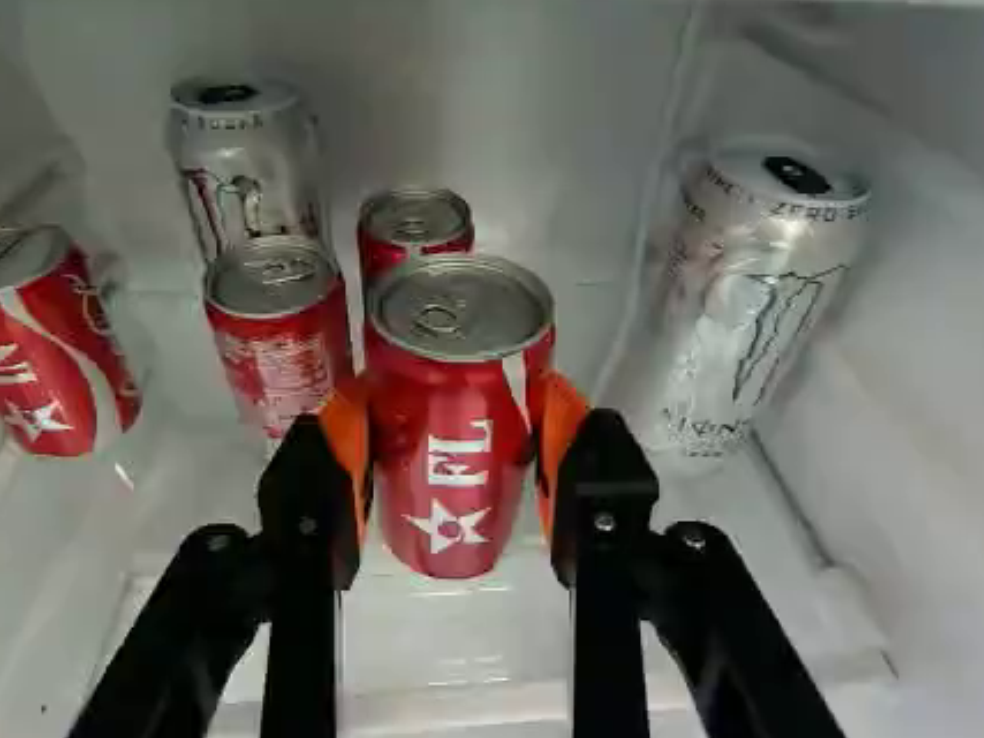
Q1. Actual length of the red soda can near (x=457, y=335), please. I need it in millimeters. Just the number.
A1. 96

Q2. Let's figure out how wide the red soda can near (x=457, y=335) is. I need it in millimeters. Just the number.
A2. 44

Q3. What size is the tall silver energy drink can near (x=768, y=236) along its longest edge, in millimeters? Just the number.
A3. 151

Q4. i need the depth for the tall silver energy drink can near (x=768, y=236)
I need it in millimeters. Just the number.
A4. 187

